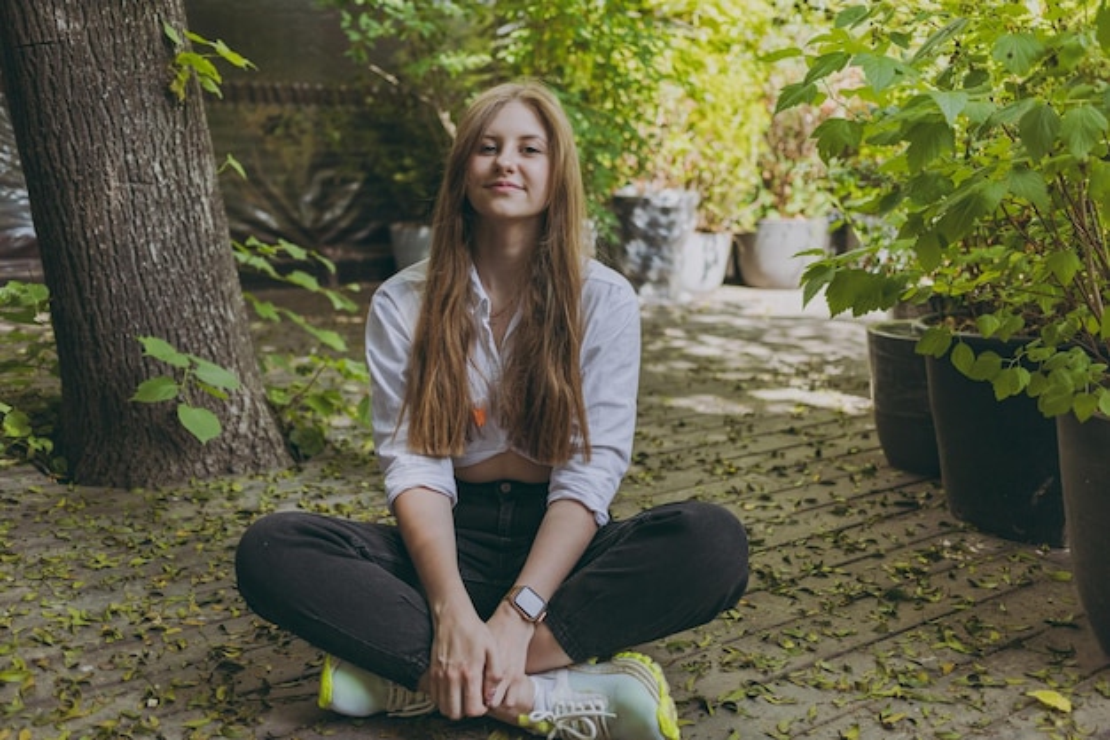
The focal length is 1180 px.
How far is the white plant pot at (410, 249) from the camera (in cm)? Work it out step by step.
Endpoints: (401, 222), (401, 270)
Physical size ≈ 29.5 cm
Size in the image = 270 - 222 = 48 px
Distance = focal length * physical size / size in the image = 1180 * 29.5 / 48 = 725.2 cm
